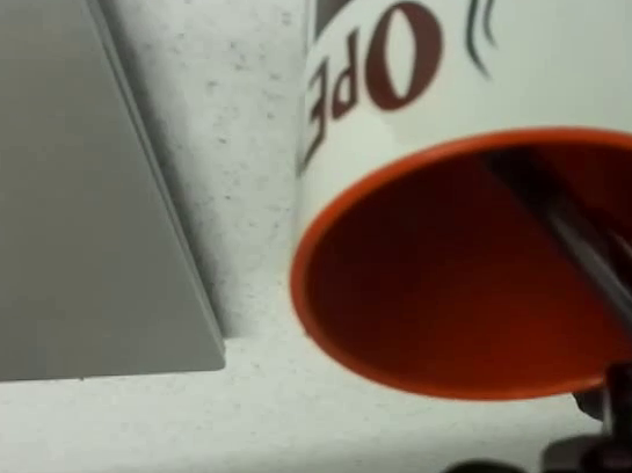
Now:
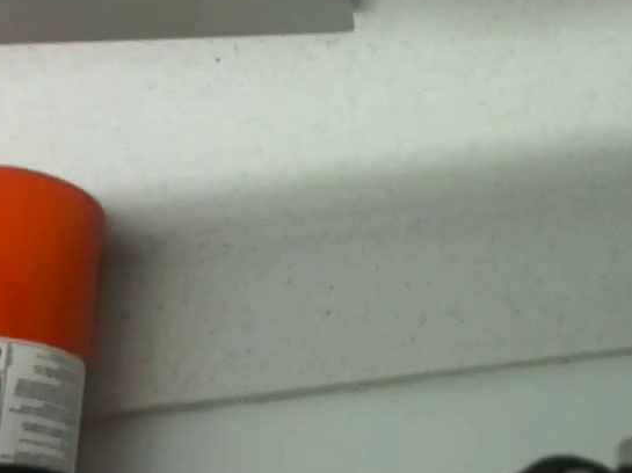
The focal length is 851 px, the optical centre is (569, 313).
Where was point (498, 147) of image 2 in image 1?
[404, 439]
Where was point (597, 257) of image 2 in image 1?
out of view
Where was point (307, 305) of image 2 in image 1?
out of view
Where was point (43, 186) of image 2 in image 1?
out of view
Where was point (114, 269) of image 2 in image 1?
out of view
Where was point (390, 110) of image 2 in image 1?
[280, 414]
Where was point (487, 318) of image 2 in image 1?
out of view
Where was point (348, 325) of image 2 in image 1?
out of view
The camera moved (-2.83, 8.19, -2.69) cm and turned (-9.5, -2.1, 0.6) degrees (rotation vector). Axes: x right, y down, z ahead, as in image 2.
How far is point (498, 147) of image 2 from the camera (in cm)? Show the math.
Match in image 1: (404, 439)
Lens distortion: small
Corrected for the turn = (404, 439) rotated by (9.5, 2.1, -0.6) degrees = (438, 298)
Shift in y = 298 − 147 = 151 px
Pixels from centre = 298 − 313 = -15 px
Depth = (focal length × move down − pixels from centre × move ahead) ÷ shift = (851 × 8.19 − (-15) × (-2.69)) ÷ 151 = (6969.69 − 40.35) ÷ 151 = 6929.34 ÷ 151 = 45.9 cm
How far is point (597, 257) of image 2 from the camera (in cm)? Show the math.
Match in image 1: out of view, so can't triangulate
Estimated depth ≈ 49.5 cm
